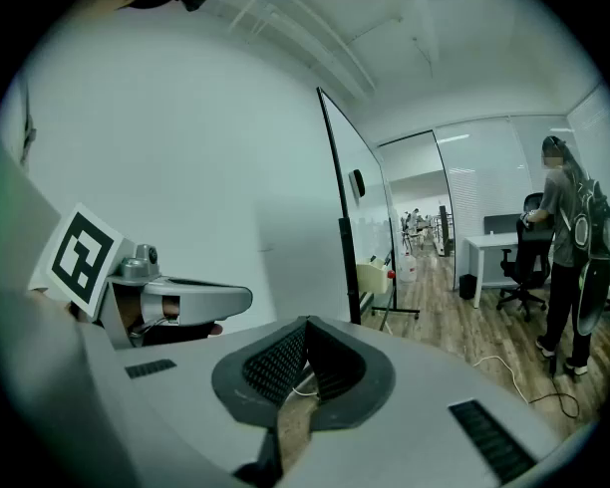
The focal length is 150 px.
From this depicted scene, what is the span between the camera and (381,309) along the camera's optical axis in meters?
1.677

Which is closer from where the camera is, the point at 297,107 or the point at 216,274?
the point at 216,274

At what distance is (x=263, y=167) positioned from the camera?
2.836 ft

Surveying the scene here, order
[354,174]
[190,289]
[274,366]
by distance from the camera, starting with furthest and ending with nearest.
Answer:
[354,174] → [190,289] → [274,366]

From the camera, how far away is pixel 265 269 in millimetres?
862

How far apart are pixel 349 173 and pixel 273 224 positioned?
54.1cm

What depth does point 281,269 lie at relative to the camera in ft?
3.106

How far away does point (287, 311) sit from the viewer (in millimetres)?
963

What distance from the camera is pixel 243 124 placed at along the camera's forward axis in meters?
0.756

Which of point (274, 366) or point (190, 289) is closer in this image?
point (274, 366)

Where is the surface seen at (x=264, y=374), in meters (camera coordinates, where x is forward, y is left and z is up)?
(0.063, 0.021, -0.068)

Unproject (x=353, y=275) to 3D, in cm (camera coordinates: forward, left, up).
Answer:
(49.8, -16.5, -10.8)

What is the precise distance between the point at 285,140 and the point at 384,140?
6.020 ft

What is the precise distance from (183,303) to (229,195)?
0.747m

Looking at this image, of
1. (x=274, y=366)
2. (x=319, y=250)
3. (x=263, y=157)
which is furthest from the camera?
(x=319, y=250)

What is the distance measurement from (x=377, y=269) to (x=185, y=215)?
81.5 cm

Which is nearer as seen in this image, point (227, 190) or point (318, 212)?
point (227, 190)

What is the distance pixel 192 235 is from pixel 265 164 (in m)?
0.606

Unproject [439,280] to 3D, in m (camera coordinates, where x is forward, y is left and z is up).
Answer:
(2.105, -2.364, -0.657)

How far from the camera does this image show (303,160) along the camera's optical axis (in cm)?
113.5

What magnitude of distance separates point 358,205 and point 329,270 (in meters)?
0.804

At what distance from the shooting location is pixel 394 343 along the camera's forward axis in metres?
0.065

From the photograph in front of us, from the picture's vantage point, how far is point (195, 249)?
600 millimetres
